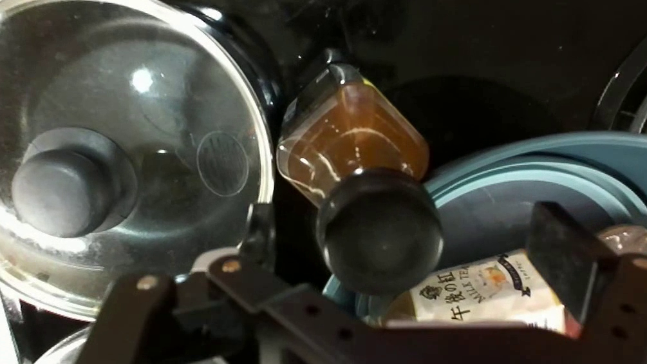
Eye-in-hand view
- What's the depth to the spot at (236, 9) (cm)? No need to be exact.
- I'd estimate 33 centimeters.
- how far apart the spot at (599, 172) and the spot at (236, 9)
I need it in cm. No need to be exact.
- The distance is about 26 centimeters.
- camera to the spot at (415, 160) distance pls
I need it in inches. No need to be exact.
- 8 inches, roughly.
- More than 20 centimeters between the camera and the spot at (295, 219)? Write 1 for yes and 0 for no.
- 1
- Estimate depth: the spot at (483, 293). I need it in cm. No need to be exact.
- 31 centimeters from the camera.
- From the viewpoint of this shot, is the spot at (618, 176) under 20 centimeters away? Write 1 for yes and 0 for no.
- 0
